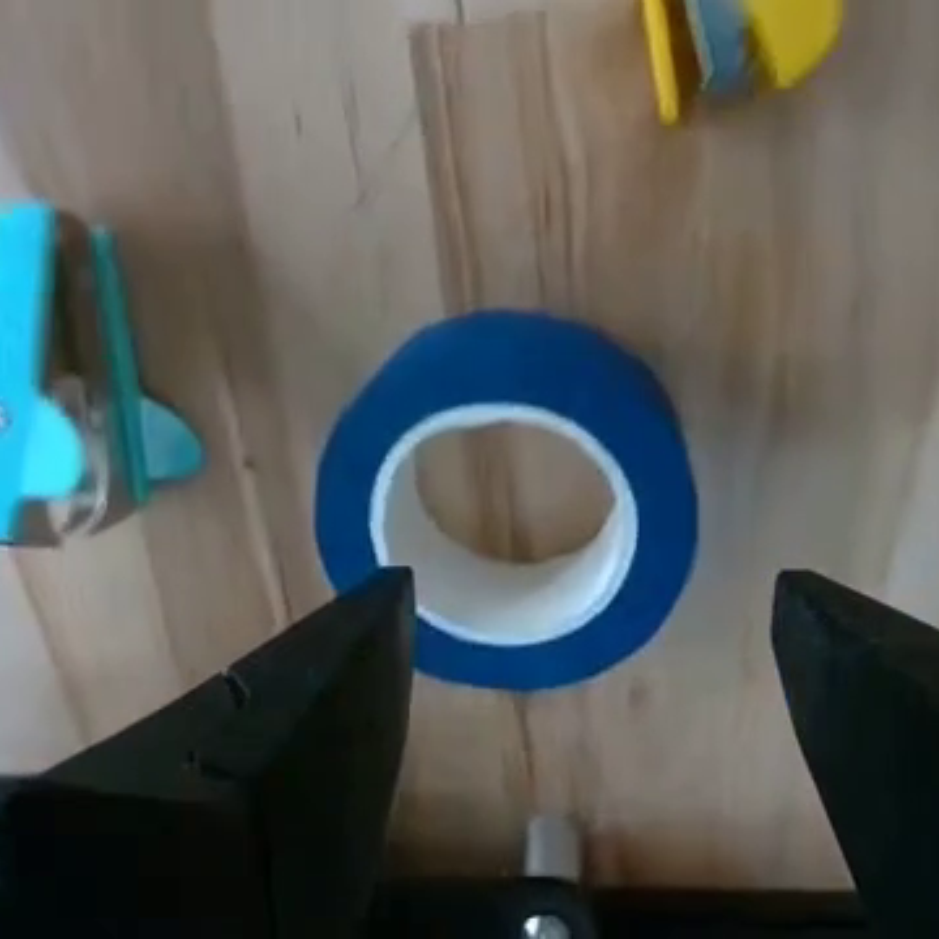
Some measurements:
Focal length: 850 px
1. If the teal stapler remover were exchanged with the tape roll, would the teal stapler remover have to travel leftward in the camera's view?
No
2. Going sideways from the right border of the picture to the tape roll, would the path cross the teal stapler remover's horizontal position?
No
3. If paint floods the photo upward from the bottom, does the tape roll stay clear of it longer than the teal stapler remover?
No
